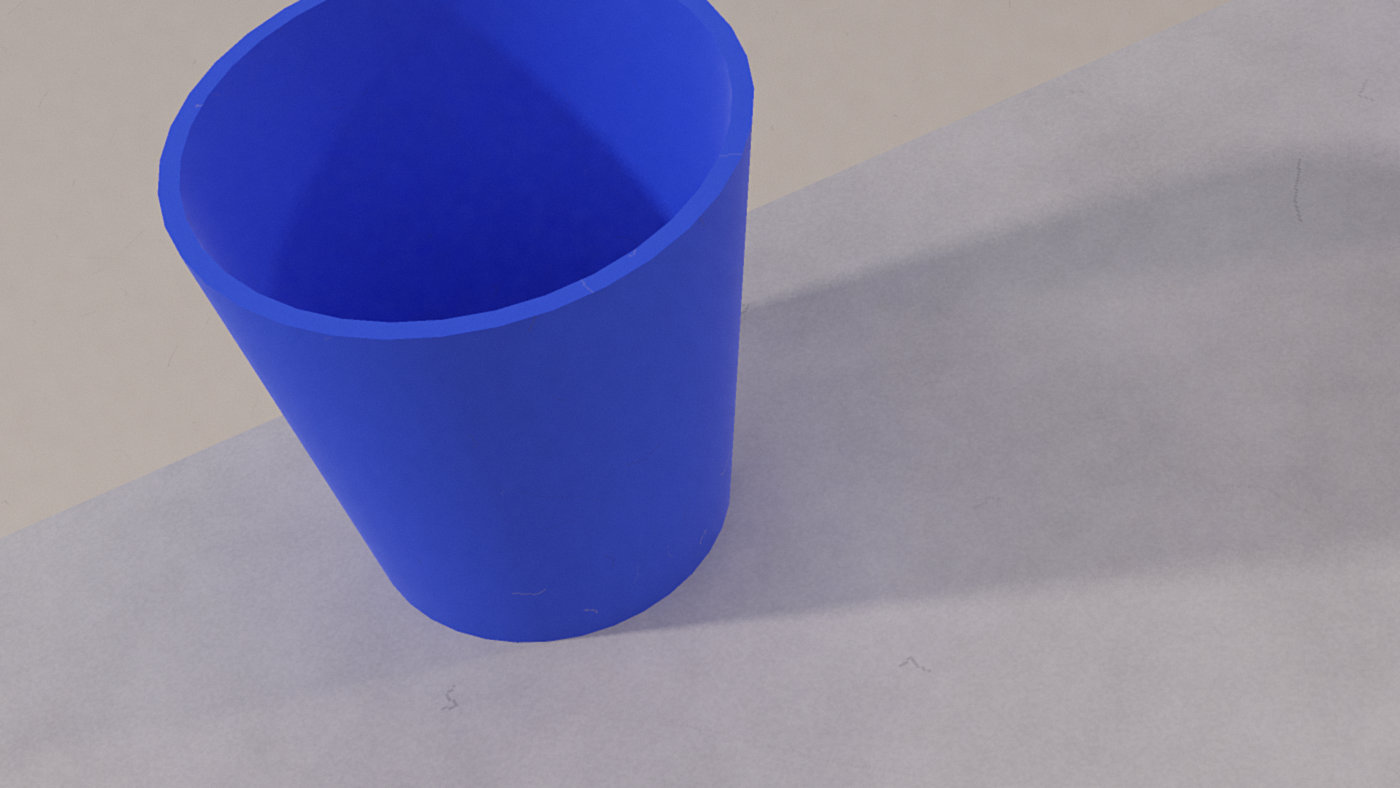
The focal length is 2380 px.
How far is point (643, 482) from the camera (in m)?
0.34
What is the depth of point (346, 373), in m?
0.31
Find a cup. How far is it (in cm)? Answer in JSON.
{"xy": [477, 208], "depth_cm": 37.6}
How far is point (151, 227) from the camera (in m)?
1.44
